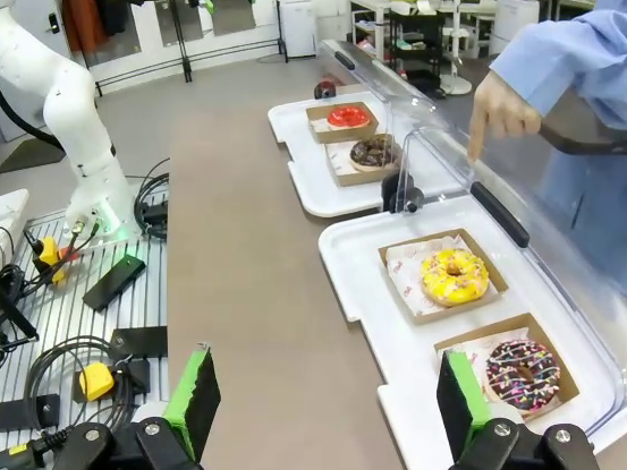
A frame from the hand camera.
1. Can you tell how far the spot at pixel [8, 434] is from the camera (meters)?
0.532
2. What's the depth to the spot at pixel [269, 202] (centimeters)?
73.7
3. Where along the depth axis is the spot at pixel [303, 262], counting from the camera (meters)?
0.620
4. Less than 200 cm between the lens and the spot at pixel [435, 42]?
no
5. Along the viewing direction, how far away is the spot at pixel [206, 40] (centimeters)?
384.6
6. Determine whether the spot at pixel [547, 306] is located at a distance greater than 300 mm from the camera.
yes
